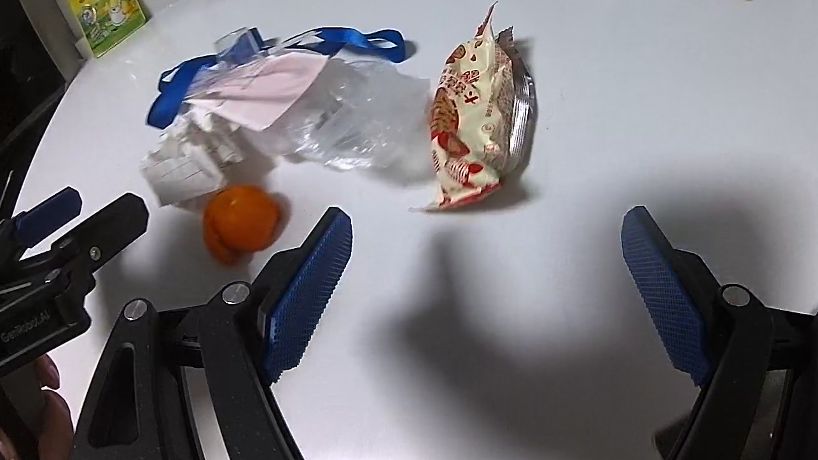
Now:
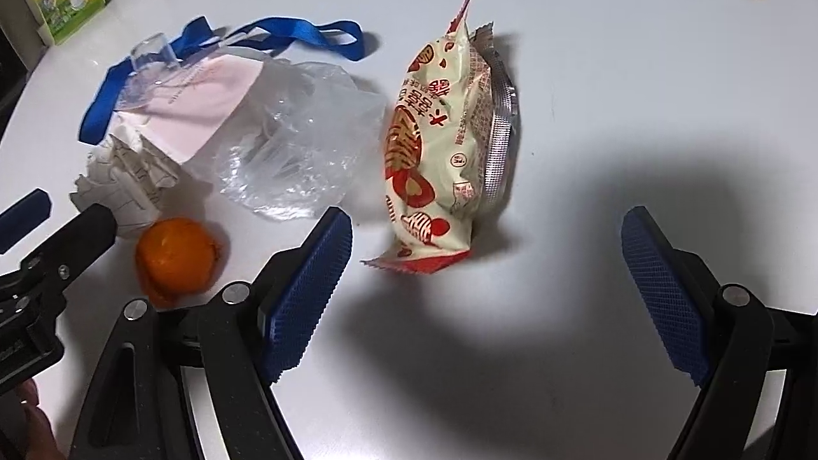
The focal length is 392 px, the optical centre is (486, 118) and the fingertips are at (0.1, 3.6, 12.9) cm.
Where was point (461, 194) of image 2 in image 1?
[490, 152]
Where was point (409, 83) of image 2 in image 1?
[447, 71]
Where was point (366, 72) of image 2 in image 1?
[406, 70]
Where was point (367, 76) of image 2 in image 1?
[407, 73]
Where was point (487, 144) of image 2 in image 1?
[510, 120]
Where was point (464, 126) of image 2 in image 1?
[491, 103]
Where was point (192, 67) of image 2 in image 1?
[260, 62]
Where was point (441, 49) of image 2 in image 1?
[471, 47]
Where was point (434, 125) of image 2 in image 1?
[467, 102]
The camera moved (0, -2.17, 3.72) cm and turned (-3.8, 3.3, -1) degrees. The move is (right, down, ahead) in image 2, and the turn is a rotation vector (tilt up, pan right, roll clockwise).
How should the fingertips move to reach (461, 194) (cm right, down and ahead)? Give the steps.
Match in image 1: (490, 152)
Lens distortion: small
Without the rotation = (490, 152) rotated by (3.8, -3.3, 1) degrees = (467, 126)
Parallax in y = 126 − 194 = -68 px
Pixels from centre = 126 − 118 = 8 px
Depth = (focal length × move down − pixels from centre × move ahead) / parallax = (392 × (-2.17) − 8 × 3.72) / (-68) = (-850.64 − 29.76) / (-68) = -880.4 / (-68) = 12.9 cm
Right of the camera = (x − centre x) × depth / focal length = (461 − 486) × 12.9 / 392 = -0.8 cm
Down from the camera = (y − centre y) × depth / focal length = (194 − 118) × 12.9 / 392 = 2.5 cm
Offset = (right, down, depth) − fingertips = (-0.8, 2.5, 12.9) − (0.1, 3.6, 12.9) = (-0.9, -1.1, 0.0) cm
Would closing now pinch that exact spot? maybe
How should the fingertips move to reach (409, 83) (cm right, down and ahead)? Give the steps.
Match in image 1: (447, 71)
Lens distortion: small
Without the rotation = (447, 71) rotated by (3.8, -3.3, 1) degrees = (425, 43)
Parallax in y = 43 − 83 = -40 px
Pixels from centre = 43 − 118 = -75 px
Depth = (focal length × move down − pixels from centre × move ahead) / parallax = (392 × (-2.17) − (-75) × 3.72) / (-40) = (-850.64 − (-279)) / (-40) = -571.64 / (-40) = 14.3 cm
Right of the camera = (x − centre x) × depth / focal length = (409 − 486) × 14.3 / 392 = -2.8 cm
Down from the camera = (y − centre y) × depth / focal length = (83 − 118) × 14.3 / 392 = -1.3 cm
Offset = (right, down, depth) − fingertips = (-2.8, -1.3, 14.3) − (0.1, 3.6, 12.9) = (-2.9, -4.9, 1.4) cm
Would closing now pinch that exact spot? no
